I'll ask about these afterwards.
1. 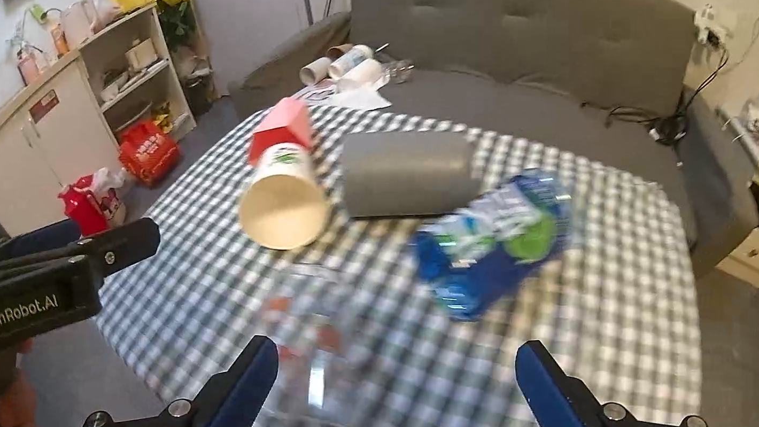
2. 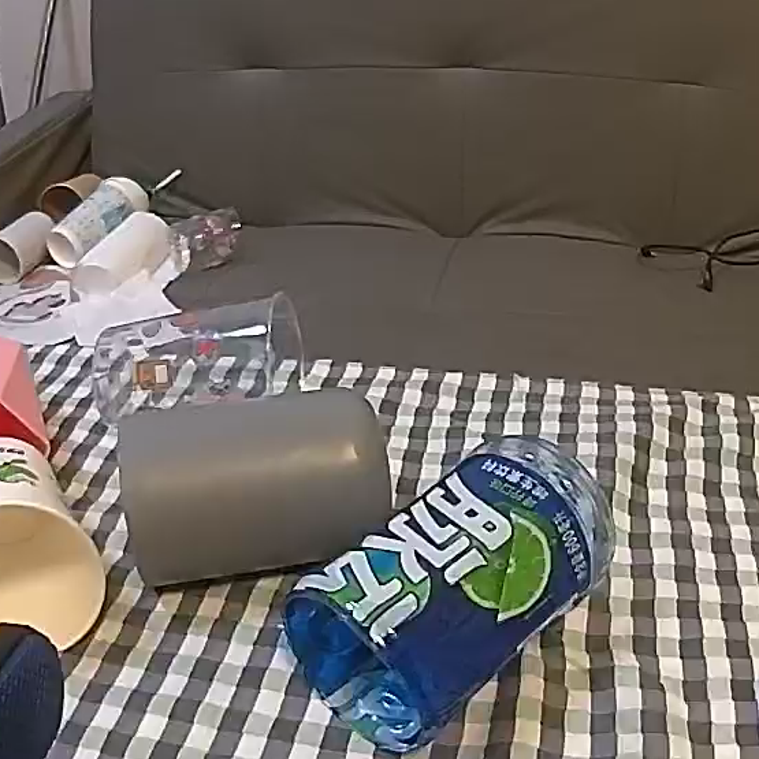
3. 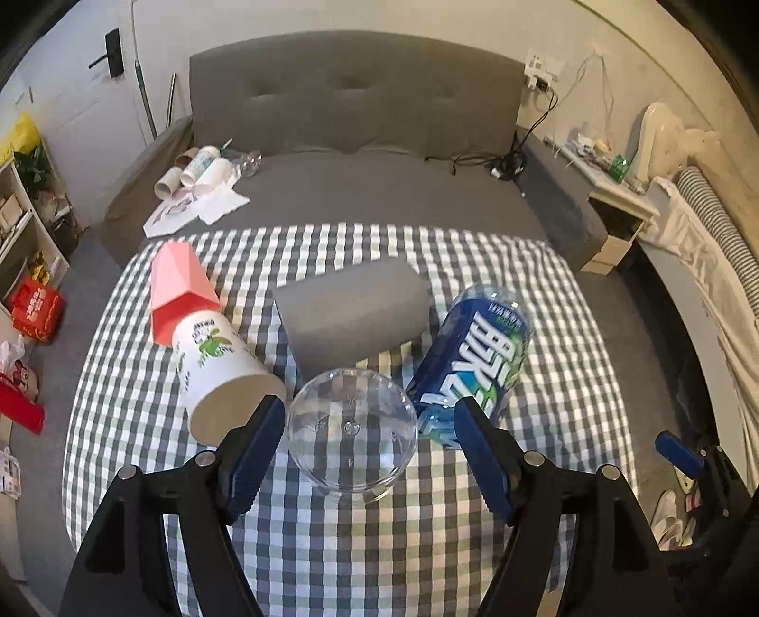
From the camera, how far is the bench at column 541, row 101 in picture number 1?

around 82.3 centimeters

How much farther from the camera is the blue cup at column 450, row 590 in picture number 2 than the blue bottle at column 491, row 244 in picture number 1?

7.4 centimeters

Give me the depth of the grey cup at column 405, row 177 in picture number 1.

around 23.9 centimeters

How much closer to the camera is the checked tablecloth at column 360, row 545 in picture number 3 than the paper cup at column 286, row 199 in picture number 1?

9.2 centimeters

